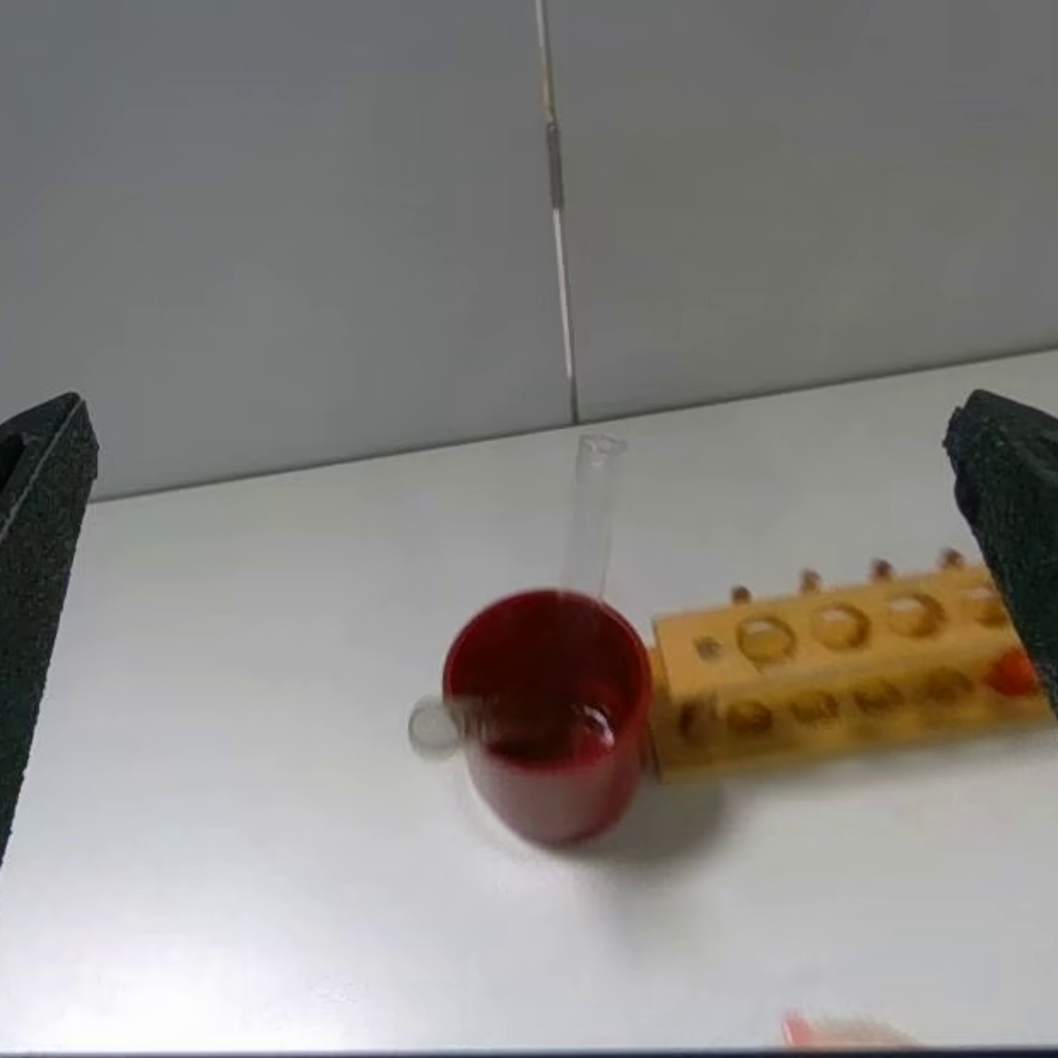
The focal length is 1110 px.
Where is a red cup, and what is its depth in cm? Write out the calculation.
Pixel: (547, 655)
Endpoints: (517, 593), (599, 831)
Apparent size = sqrt((599 - 517)^2 + (831 - 593)^2) = 252 px
Real size ≈ 10.7 cm
Distance from the camera = focal length * real size / apparent size = 1110 * 10.7 / 252 = 47.1 cm
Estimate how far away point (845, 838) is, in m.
0.46
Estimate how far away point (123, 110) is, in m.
0.48
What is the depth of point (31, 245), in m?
0.52
